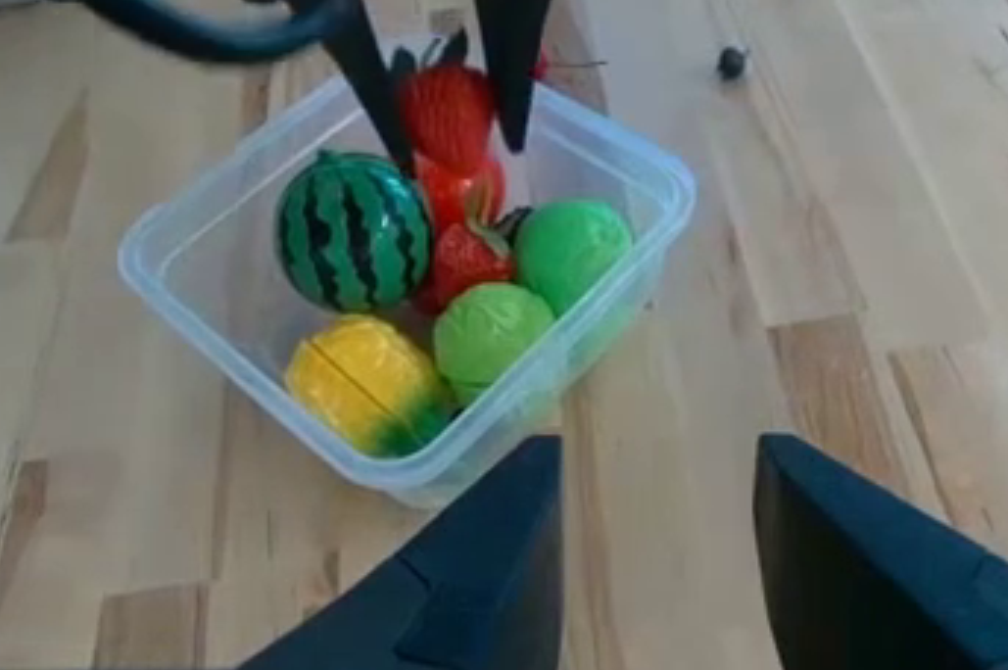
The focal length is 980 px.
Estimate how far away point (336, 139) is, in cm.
43.0
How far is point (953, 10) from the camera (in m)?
0.527
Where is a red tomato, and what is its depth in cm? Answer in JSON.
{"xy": [451, 189], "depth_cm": 37.5}
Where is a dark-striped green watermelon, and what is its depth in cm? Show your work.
Position in the image: (351, 210)
Edges: (354, 154), (354, 310)
Size in the image = 310 − 154 = 156 px
Actual size ≈ 6.1 cm
Distance = focal length × actual size ÷ size in the image = 980 × 6.1 ÷ 156 = 38.3 cm
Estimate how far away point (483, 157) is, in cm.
37.4
